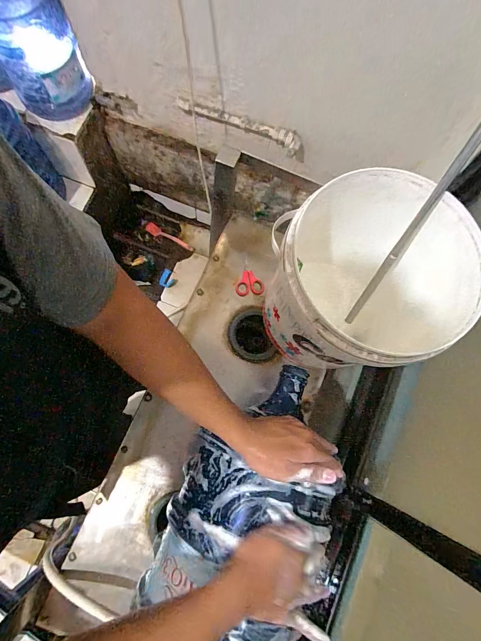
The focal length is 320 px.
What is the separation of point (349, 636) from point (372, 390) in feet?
2.19

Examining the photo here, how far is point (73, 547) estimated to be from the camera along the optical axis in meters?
0.59

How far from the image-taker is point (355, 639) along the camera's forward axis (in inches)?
30.30

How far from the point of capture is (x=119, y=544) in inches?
23.86

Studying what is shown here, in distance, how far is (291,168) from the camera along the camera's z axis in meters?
0.65

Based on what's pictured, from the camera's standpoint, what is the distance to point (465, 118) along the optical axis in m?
0.94

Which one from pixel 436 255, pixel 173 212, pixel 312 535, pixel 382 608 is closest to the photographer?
pixel 312 535

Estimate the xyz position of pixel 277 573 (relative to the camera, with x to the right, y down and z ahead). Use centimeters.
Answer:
(4.3, 31.0, 37.0)

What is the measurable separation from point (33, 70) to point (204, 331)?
35.74 inches

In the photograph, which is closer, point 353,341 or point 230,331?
point 353,341

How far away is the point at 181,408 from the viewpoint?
15.80 inches

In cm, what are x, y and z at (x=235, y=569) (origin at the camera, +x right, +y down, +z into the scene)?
(-0.8, 29.9, 35.9)

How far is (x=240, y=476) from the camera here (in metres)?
0.45

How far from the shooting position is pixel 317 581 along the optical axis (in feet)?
1.40

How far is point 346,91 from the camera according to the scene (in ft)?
2.88

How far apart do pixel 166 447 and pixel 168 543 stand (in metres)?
0.22

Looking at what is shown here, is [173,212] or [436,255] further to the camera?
[173,212]

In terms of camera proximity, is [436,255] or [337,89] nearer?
[436,255]

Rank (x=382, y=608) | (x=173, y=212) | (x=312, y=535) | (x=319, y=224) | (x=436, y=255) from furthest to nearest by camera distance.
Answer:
(x=173, y=212), (x=382, y=608), (x=319, y=224), (x=436, y=255), (x=312, y=535)

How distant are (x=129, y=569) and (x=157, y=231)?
1.43m

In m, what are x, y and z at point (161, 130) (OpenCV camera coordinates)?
(-0.276, -0.638, 1.117)

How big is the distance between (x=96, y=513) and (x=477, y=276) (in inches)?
31.92

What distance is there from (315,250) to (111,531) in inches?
29.87
